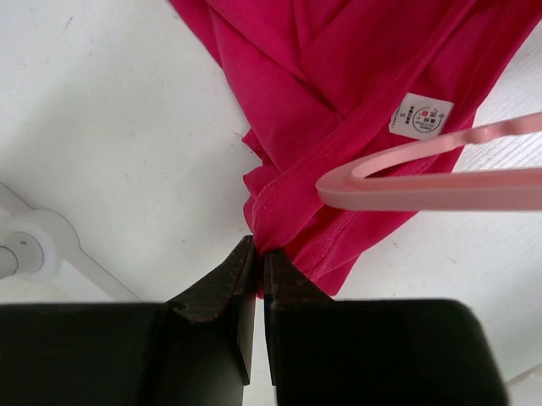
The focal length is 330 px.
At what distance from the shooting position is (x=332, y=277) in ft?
0.77

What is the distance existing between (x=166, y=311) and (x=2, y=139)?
0.32 m

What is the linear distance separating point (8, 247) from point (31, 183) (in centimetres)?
5.8

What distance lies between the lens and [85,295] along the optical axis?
0.29 meters

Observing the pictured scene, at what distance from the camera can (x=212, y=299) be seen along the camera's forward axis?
3.13 inches

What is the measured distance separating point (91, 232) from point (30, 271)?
0.05 meters

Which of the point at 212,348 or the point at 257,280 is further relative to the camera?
the point at 257,280

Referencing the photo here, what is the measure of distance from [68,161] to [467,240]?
313 millimetres

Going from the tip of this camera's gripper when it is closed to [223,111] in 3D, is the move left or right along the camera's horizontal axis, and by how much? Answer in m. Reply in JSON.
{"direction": "left", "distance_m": 0.029}

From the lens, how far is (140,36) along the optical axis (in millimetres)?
230

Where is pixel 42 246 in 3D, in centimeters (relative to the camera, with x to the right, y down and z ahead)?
(-18.8, 3.2, 26.7)

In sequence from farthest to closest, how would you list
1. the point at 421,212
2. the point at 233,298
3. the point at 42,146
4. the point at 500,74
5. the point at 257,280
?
the point at 42,146 → the point at 421,212 → the point at 500,74 → the point at 257,280 → the point at 233,298

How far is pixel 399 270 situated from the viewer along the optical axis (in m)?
0.25

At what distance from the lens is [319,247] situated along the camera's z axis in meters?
0.17

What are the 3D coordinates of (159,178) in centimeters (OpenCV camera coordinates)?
(-8.9, -2.3, 25.8)

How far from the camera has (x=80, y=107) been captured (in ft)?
0.83

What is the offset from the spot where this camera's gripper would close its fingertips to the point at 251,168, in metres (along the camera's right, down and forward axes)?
(-0.011, -0.045, 0.094)

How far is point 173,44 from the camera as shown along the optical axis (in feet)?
0.75

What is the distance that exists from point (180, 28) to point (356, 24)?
0.12m

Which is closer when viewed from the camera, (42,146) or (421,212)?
(421,212)

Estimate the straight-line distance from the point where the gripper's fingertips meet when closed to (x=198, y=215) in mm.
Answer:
124

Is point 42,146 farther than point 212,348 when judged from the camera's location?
Yes

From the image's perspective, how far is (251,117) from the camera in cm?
21.4

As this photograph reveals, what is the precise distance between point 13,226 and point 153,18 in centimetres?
19.9

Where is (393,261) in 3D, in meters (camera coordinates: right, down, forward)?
(0.089, 0.040, 0.245)

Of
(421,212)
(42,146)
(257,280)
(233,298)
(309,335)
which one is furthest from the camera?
(42,146)

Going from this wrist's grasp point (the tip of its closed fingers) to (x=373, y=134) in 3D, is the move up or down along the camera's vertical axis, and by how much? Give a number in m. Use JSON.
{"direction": "up", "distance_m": 0.060}
